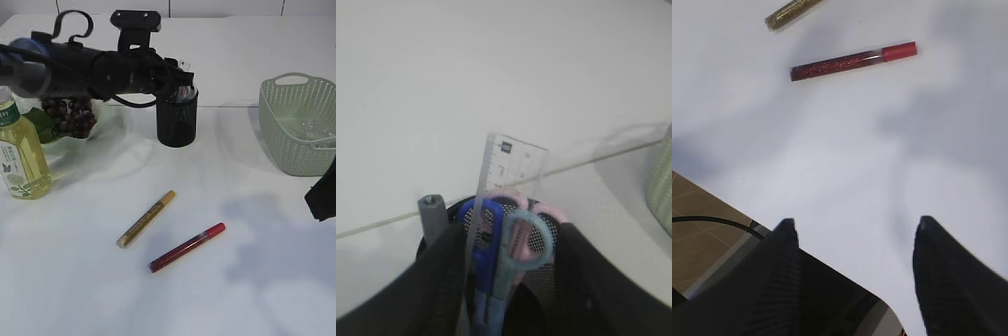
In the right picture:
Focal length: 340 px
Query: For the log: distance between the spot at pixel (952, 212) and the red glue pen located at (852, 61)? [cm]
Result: That's roughly 17.5 cm.
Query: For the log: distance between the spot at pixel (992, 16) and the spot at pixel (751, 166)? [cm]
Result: That's roughly 28.3 cm.
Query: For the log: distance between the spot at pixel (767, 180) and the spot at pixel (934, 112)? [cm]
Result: That's roughly 18.8 cm.
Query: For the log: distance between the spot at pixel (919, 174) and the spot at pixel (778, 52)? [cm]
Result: That's roughly 19.9 cm.
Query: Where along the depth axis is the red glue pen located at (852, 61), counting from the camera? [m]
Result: Looks like 0.340 m.
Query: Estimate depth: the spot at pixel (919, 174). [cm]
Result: Approximately 32.6 cm.
